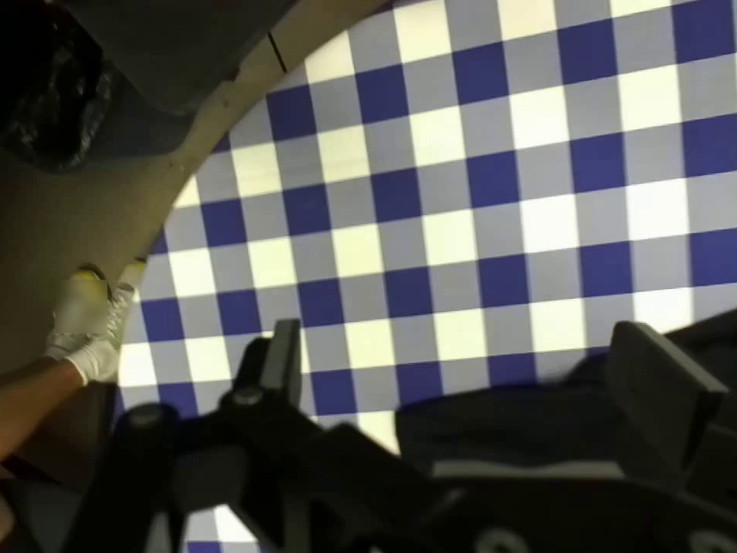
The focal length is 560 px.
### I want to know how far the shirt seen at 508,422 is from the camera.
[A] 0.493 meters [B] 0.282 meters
A

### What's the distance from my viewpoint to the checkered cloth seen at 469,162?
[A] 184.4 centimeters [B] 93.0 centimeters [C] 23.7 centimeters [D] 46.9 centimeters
D

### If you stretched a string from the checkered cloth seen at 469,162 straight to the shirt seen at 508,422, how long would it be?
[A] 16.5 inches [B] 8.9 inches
B

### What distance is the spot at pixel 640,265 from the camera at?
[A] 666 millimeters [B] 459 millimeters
B

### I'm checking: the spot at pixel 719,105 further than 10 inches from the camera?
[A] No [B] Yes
B

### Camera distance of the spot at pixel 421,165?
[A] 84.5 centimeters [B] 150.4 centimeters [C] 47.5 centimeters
C

